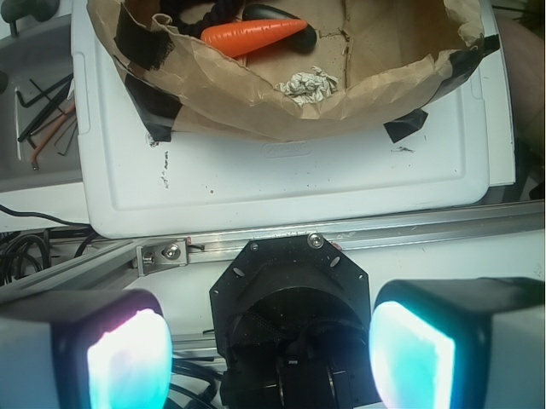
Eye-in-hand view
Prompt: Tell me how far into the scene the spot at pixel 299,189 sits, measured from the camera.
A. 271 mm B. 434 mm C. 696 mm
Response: A.

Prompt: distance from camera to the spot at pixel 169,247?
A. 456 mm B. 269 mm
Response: B.

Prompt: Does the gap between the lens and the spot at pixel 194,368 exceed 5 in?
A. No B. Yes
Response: B.

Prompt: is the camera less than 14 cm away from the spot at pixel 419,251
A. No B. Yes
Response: A.

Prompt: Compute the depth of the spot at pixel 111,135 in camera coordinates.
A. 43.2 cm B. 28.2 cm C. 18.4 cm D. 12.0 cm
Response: B.

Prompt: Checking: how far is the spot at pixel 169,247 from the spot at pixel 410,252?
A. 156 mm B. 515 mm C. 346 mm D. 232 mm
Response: D.

